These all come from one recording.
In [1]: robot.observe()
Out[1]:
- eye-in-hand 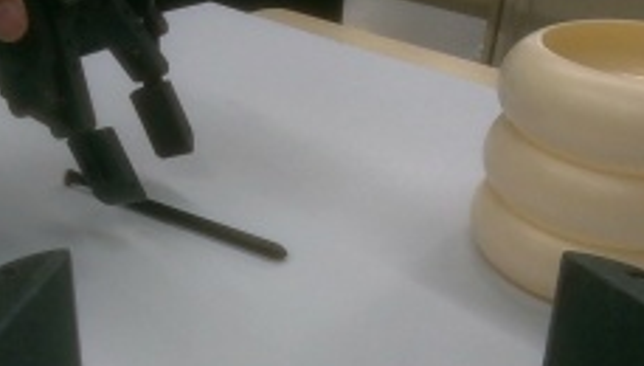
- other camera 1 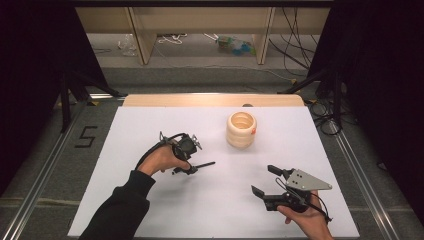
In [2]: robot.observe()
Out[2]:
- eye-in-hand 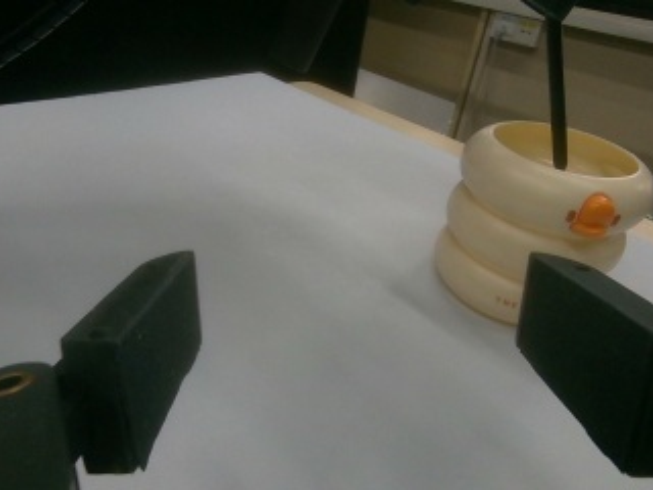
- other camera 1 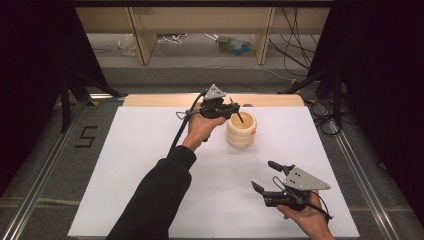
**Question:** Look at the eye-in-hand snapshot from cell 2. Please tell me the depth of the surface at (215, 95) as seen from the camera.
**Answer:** Looks like 0.569 metres.

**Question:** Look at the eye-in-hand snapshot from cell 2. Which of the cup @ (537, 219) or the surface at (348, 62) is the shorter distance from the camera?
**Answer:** The cup @ (537, 219) is closer.

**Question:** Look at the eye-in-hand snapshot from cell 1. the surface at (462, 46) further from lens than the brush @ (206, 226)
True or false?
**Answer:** True

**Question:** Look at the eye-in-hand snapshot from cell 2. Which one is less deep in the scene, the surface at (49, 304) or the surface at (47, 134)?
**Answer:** Going with the surface at (49, 304).

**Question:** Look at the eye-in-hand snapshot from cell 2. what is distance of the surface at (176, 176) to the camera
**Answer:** 0.380 metres from the camera.

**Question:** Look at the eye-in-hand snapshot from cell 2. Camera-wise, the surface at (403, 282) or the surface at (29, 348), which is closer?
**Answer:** The surface at (29, 348) is nearer the lens.

